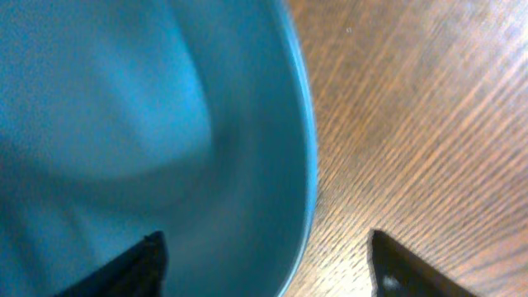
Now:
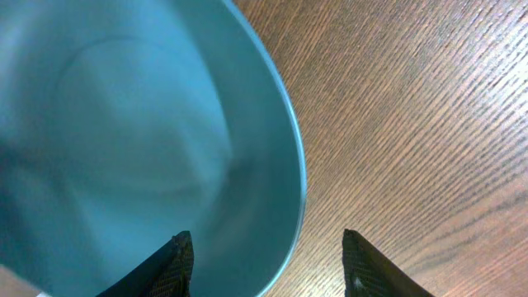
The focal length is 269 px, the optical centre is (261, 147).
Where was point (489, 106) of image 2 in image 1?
out of view
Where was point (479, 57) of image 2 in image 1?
out of view
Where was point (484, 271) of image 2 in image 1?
out of view
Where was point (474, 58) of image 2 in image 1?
out of view
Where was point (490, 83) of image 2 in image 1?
out of view
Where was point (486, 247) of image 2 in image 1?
out of view
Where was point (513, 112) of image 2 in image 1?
out of view
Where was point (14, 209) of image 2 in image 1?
out of view
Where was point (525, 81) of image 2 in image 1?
out of view
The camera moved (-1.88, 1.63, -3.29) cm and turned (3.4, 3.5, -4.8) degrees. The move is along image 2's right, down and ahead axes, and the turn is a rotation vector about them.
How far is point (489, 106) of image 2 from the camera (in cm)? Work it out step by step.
In image 1: out of view, so can't triangulate
Depth by eye ≈ 12.3 cm
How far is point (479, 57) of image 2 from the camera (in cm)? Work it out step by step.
In image 1: out of view, so can't triangulate
Depth by eye ≈ 11.6 cm
